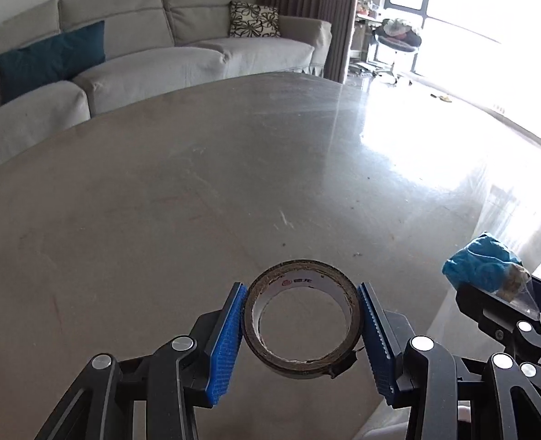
what is the distance from camera to the surface at (x=444, y=10) minus the distance to the surface at (x=166, y=29)
Answer in inches. Roughly is fine. -> around 37 in
Which sits further from the lens, the grey desk located at (x=161, y=192) or the nearly spent tape roll located at (x=304, y=317)? -> the grey desk
What is the depth value of the surface at (x=349, y=220)? Answer in inches. Roughly is fine. -> around 11 in
Can you tell how far the surface at (x=114, y=222) is from the camera? Answer in inches. Roughly is fine. -> around 11 in
